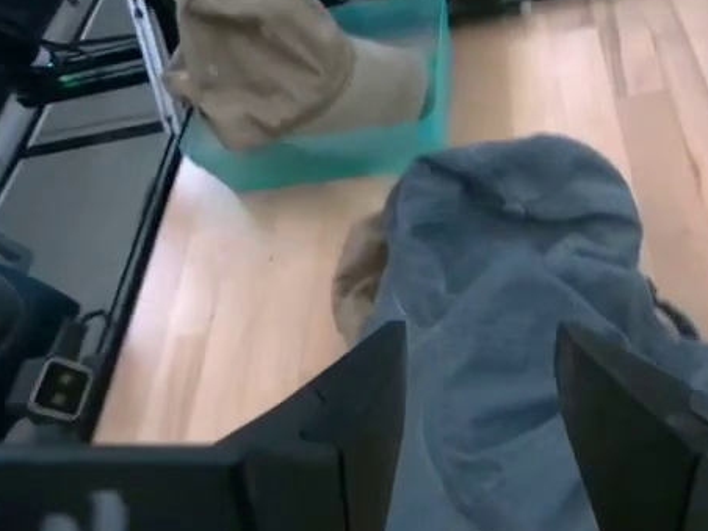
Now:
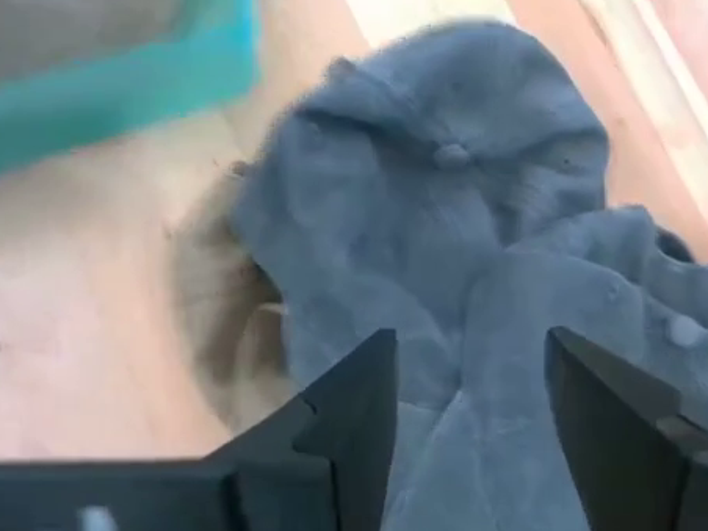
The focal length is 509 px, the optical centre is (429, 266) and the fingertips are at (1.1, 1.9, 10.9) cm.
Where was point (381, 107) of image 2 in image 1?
[467, 166]
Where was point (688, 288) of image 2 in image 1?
[683, 358]
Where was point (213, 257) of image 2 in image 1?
[370, 232]
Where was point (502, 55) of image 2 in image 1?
[558, 156]
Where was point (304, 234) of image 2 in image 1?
[402, 231]
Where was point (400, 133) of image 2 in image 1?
[480, 186]
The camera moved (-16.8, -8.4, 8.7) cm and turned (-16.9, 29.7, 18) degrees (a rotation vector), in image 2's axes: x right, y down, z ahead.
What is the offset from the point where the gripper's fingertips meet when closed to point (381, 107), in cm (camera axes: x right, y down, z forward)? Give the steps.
Match in image 1: (467, 166)
Lens distortion: small
With the camera's turn undone = (467, 166) rotated by (16.9, -29.7, -18) degrees = (104, 8)
Shift in x = 104 − 381 = -277 px
Pixels from centre = 104 − 429 = -325 px
Depth = (focal length × move right − pixels from centre × move ahead) ÷ shift = (509 × (-16.8) − (-325) × 8.7) ÷ (-277) = (-8551.2 − (-2827.5)) ÷ (-277) = -5723.7 ÷ (-277) = 20.7 cm
Right of the camera = (x − centre x) × depth ÷ focal length = (381 − 429) × 20.7 ÷ 509 = -2.0 cm
Down from the camera = (y − centre y) × depth ÷ focal length = (107 − 266) × 20.7 ÷ 509 = -6.5 cm
Offset = (right, down, depth) − fingertips = (-2.0, -6.5, 20.7) − (1.1, 1.9, 10.9) = (-3.1, -8.4, 9.8) cm
Is that point where the fingertips would close? no
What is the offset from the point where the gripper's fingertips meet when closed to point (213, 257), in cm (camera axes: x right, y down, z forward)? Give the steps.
Match in image 1: (370, 232)
Lens distortion: small
With the camera's turn undone = (370, 232) rotated by (16.9, -29.7, -18) degrees = (1, 122)
Shift in x = 1 − 213 = -212 px
Pixels from centre = 1 − 429 = -428 px
Depth = (focal length × move right − pixels from centre × move ahead) ÷ shift = (509 × (-16.8) − (-428) × 8.7) ÷ (-212) = (-8551.2 − (-3723.6)) ÷ (-212) = -4827.6 ÷ (-212) = 22.8 cm
Right of the camera = (x − centre x) × depth ÷ focal length = (213 − 429) × 22.8 ÷ 509 = -9.7 cm
Down from the camera = (y − centre y) × depth ÷ focal length = (257 − 266) × 22.8 ÷ 509 = -0.4 cm
Offset = (right, down, depth) − fingertips = (-9.7, -0.4, 22.8) − (1.1, 1.9, 10.9) = (-10.8, -2.3, 11.9) cm
Is that point where the fingertips would close? no
